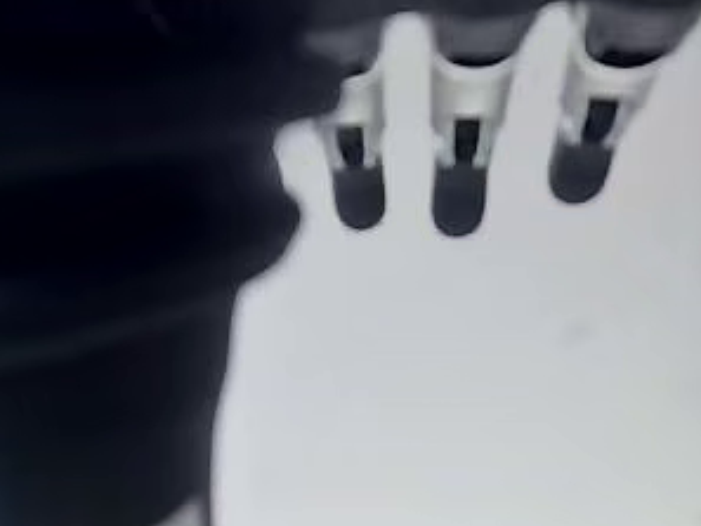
<question>Given the spot at (126, 354) and the spot at (333, 321), return the one closer to the camera.</question>
<answer>The spot at (126, 354)</answer>
<question>What distance separates the spot at (529, 331) from the spot at (447, 317) in inches? No need to be exact. Don't use digits.</question>
<answer>Three inches</answer>
<question>how far is the spot at (591, 513) from the spot at (678, 498) in real life
Use inches. No need to be exact. Don't use digits.</question>
<answer>Three inches</answer>
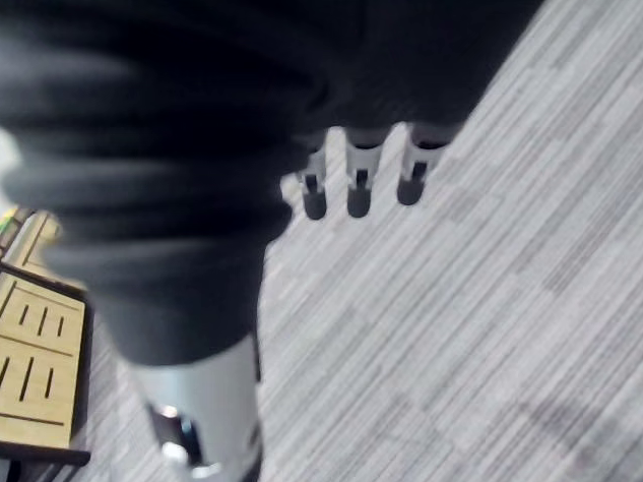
<question>Given the spot at (476, 447) and the spot at (294, 298), return the one closer to the camera.</question>
<answer>The spot at (476, 447)</answer>
<question>What distance separates the spot at (476, 447) from the spot at (497, 139) in inches? No need to be exact. Don't use digits.</question>
<answer>Twenty-four inches</answer>
<question>how far is the spot at (285, 218) from the spot at (294, 298) in real life
Use inches. No need to be exact. Don't use digits.</question>
<answer>Thirty-three inches</answer>
